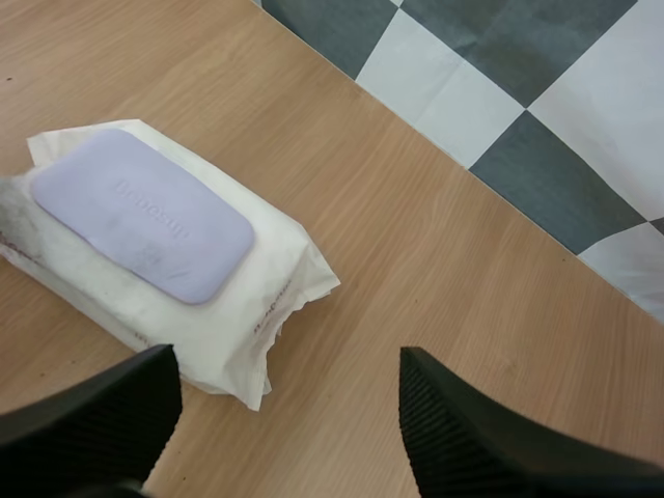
- Given the point at (595, 38) and the point at (36, 295), return the one closer to the camera.
- The point at (36, 295).
- Given the point at (505, 241) and the point at (205, 433), return the one closer to the camera.
- The point at (205, 433).
- Given the point at (29, 291) and the point at (220, 325), return the one closer to the camera.
- The point at (220, 325).
- please estimate depth for the point at (80, 74)
Write numbers in words.
- Thirty-three centimetres.
- Taking depth into account, what's the distance between the point at (595, 38) and the point at (36, 295)? Write numbers in words.
- Forty-six centimetres.
